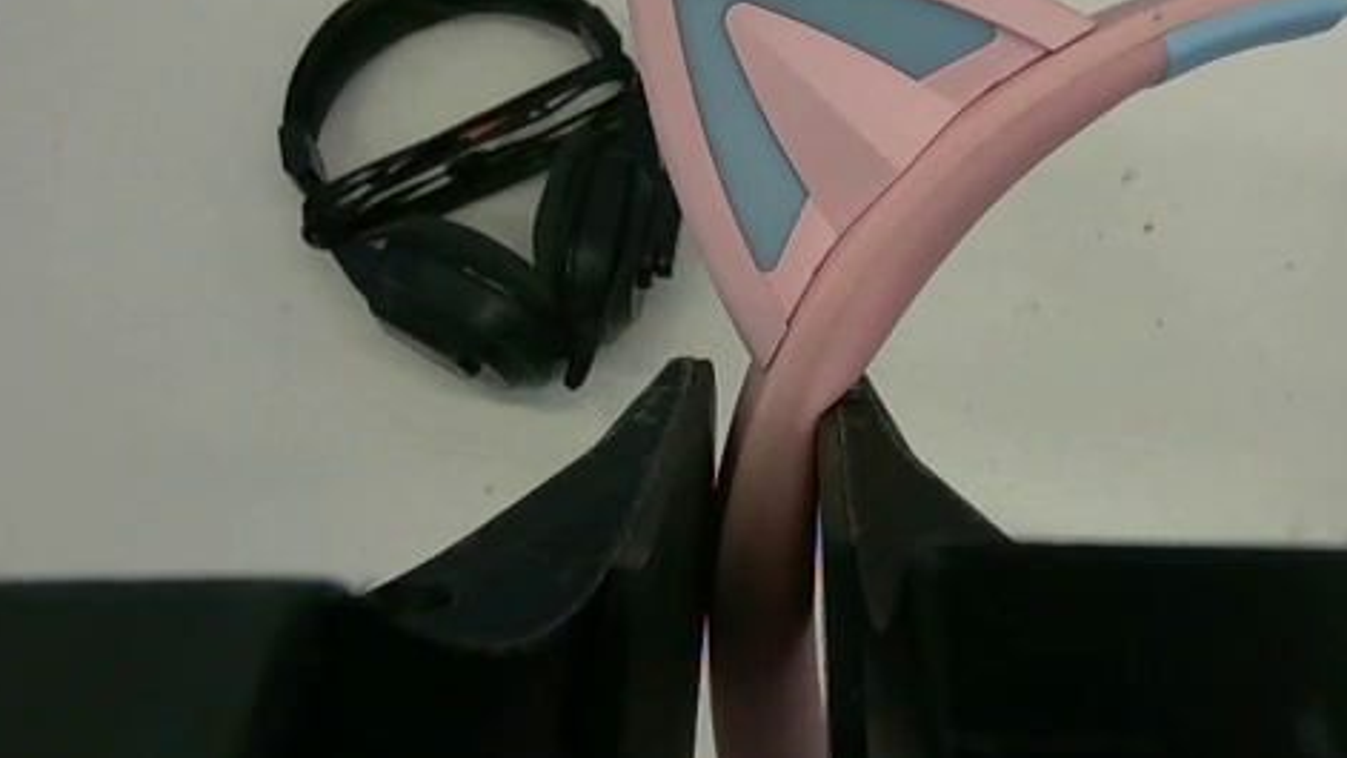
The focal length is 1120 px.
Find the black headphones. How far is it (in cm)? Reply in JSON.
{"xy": [487, 307], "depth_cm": 43.2}
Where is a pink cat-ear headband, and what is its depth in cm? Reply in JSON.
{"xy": [853, 90], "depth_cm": 12.0}
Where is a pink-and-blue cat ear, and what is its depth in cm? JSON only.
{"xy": [810, 50], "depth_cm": 12.1}
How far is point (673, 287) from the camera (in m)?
0.507
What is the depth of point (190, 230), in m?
0.500
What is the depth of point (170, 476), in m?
0.467
